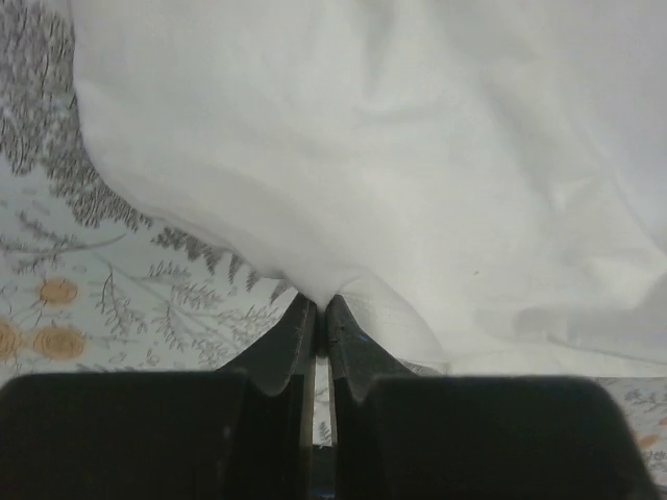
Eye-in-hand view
how far the point at (108,157) from the point at (274,41)
Give it in m.
roughly 0.097 meters
I want to know how far the point at (238,339) is from the point at (192,146). Give it in m.
roughly 0.132 meters
Which is closer to where the photo was taken from, the point at (238,339) or the point at (192,146)?
the point at (192,146)
Camera distance of the point at (312,142) in m?
roughly 0.215 meters
